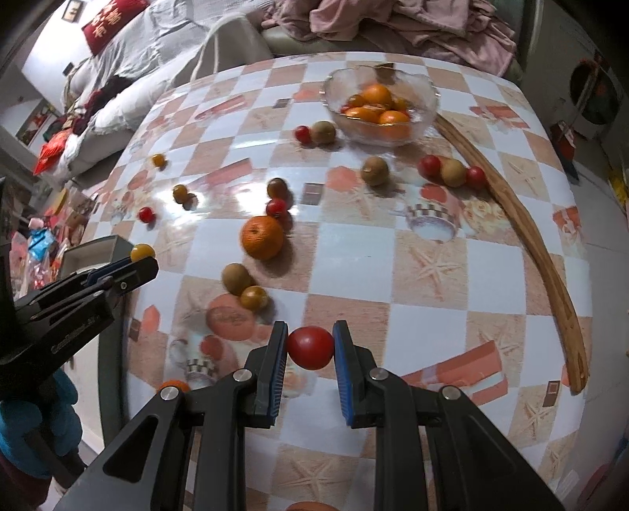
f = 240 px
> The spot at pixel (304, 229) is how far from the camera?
8.4 in
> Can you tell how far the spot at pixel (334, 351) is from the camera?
4.2 in
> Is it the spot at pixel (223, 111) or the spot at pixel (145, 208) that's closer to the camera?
the spot at pixel (145, 208)
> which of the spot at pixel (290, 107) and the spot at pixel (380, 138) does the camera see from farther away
the spot at pixel (290, 107)
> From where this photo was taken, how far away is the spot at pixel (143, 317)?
8.4 in
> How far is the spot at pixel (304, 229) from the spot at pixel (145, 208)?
8.3 in
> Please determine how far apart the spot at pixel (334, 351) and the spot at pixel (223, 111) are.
14.8 in
